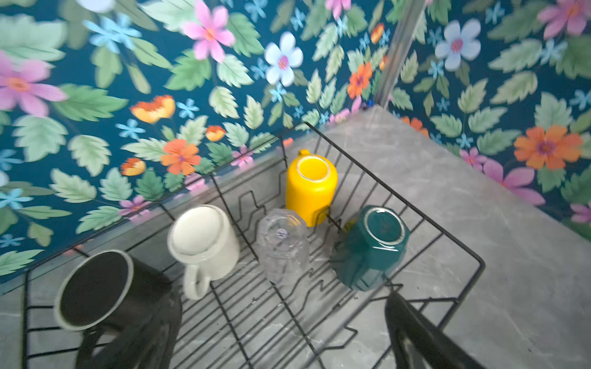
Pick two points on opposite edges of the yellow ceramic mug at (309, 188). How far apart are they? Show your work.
True span ≈ 7.4 cm
Edges: (286, 180), (332, 197)
Span in the image = √((332 − 286)² + (197 − 180)²) = 49 px
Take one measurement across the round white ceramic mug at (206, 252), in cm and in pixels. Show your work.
True span ≈ 10.3 cm
Edges: (190, 209), (216, 279)
Span in the image = √((216 − 190)² + (279 − 209)²) = 75 px
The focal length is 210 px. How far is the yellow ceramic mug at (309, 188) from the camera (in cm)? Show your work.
Distance from the camera = focal length × true span / span in the image = 210 × 7.4 / 49 = 31.7 cm
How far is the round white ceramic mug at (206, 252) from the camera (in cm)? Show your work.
Distance from the camera = focal length × true span / span in the image = 210 × 10.3 / 75 = 28.8 cm
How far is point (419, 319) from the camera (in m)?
0.074
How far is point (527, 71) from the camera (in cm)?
39.0
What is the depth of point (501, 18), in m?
0.389
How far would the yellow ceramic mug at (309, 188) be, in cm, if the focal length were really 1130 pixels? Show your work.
Distance from the camera = focal length × true span / span in the image = 1130 × 7.4 / 49 = 170.7 cm
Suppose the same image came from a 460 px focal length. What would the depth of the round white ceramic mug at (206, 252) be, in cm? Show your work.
Distance from the camera = focal length × true span / span in the image = 460 × 10.3 / 75 = 63.2 cm
